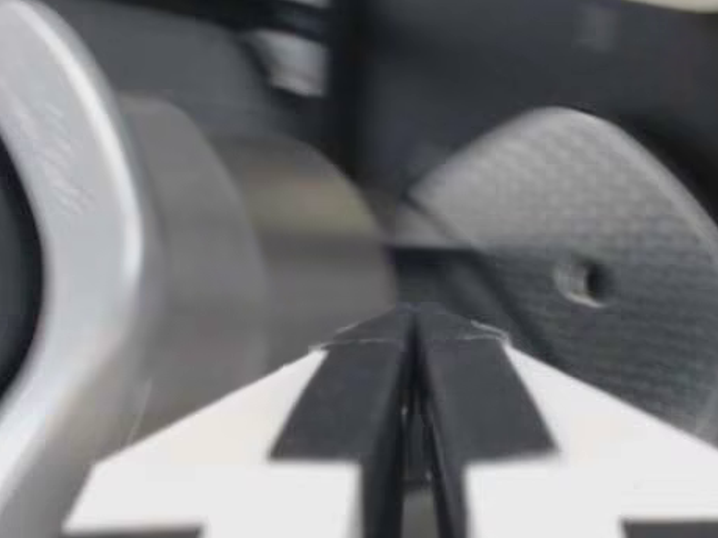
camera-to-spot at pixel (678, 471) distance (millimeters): 66
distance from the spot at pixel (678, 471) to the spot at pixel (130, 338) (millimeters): 147
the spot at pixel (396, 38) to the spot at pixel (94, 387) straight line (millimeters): 287
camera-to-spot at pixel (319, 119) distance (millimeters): 514
